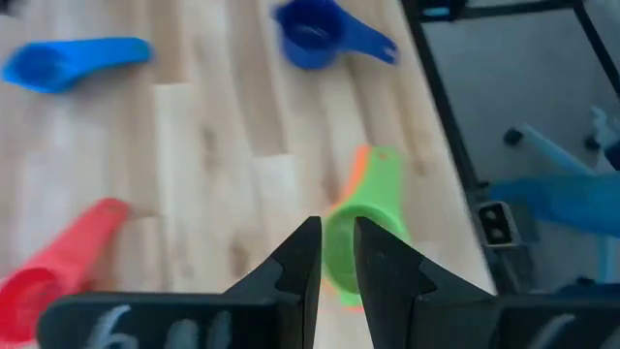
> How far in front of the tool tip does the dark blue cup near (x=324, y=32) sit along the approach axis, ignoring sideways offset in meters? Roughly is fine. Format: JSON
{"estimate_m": 0.32}
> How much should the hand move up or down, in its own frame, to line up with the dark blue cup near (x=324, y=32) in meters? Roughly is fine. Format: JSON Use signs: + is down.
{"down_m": -0.09}
